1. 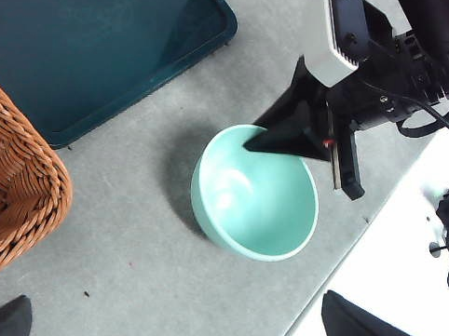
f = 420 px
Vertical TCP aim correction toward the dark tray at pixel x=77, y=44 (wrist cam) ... up
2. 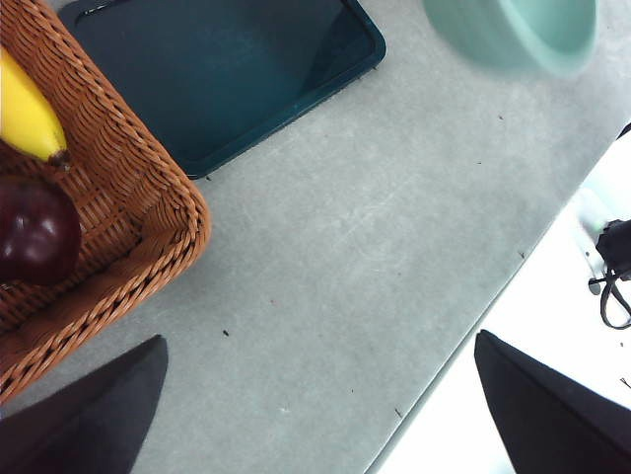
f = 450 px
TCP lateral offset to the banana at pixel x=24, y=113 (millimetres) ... left 182
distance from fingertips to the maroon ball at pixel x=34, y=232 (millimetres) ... 200
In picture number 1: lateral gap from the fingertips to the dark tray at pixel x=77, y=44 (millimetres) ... left 92
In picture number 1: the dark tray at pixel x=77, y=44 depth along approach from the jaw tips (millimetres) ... 305
